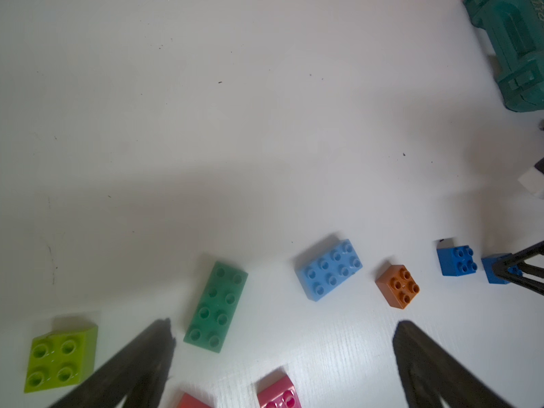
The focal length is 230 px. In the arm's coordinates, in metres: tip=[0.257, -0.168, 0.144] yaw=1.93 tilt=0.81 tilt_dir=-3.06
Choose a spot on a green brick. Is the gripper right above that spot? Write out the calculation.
Green brick: pixel (216, 307)
Spot straight below the gripper: (245, 301)
Gap right in the picture ~ -0.026 m
Gap up in the picture ~ -0.002 m
Picture right, in the arm's axes = (cos(yaw), sin(yaw)) = (cos(1.93), sin(1.93)) = (-0.352, 0.936)
Picture up, in the arm's axes = (-sin(yaw), cos(yaw)) = (-0.936, -0.352)
Move = gap right * picture right + gap up * picture up = -0.026 * (-0.352, 0.936) + (-0.002) * (-0.936, -0.352) = (0.011, -0.024) m
New position = tip + move = (0.257, -0.168) + (0.011, -0.024) = (0.268, -0.192) m
Distance to move = sqrt(0.011**2 + (-0.024)**2) = 0.026 m
Lined up (within 0.02 m)? 0.026 >= 0.02, so no
